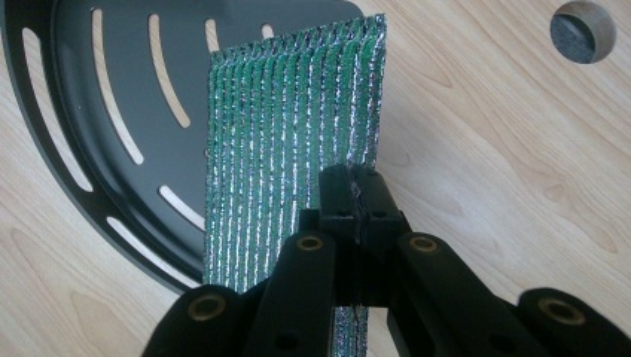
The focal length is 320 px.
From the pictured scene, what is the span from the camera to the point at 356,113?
112 mm

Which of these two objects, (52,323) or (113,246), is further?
(52,323)

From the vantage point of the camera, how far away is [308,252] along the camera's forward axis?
0.232 ft

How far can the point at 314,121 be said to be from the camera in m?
0.123

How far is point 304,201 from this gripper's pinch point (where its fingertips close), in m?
0.022

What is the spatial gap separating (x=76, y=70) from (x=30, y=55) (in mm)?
32

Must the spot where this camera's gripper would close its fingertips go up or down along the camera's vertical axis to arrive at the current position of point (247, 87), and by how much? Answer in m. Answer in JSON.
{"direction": "up", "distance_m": 0.047}

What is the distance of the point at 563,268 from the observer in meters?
0.223

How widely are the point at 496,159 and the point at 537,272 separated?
3.27 inches

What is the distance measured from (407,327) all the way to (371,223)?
2.4 centimetres

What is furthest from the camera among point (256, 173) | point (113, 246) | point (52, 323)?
point (52, 323)

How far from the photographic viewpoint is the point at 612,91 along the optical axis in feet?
0.770

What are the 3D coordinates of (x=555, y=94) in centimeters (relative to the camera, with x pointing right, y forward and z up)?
(17.5, 23.3, 6.1)

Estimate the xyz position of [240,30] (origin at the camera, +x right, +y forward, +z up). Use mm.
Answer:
(-53, 229, 105)

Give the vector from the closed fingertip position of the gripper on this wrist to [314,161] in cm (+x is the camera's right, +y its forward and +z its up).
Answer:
(-0.9, 1.3, 1.3)

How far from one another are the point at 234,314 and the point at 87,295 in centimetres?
21.5

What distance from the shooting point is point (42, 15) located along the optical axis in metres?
0.215

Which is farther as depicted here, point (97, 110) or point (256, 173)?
point (97, 110)

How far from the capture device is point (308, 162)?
0.127 meters

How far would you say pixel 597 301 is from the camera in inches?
8.74

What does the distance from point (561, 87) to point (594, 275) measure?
5.35 inches

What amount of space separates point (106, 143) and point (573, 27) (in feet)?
1.147

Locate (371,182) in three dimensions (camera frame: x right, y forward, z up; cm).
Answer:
(1.7, 9.6, -0.1)

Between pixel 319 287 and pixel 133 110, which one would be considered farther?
pixel 133 110

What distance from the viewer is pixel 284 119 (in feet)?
0.432

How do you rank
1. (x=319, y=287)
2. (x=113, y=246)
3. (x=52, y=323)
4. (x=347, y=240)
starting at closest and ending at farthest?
(x=319, y=287)
(x=347, y=240)
(x=113, y=246)
(x=52, y=323)

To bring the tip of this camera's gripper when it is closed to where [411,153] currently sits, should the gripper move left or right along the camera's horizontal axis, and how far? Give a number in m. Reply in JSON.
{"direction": "right", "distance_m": 0.059}
